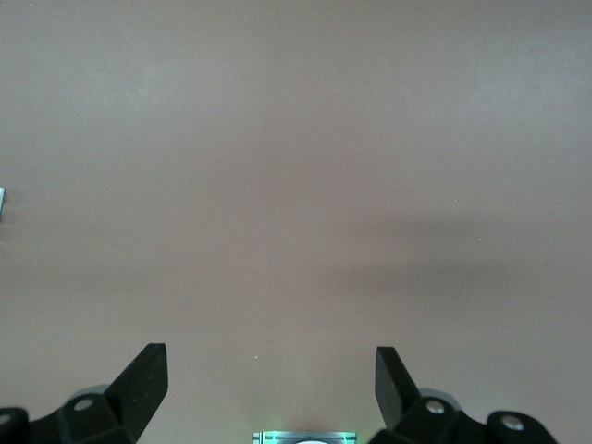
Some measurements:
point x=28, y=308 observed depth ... 23.2 inches
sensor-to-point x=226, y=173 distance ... 21.6 inches
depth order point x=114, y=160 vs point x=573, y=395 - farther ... point x=573, y=395
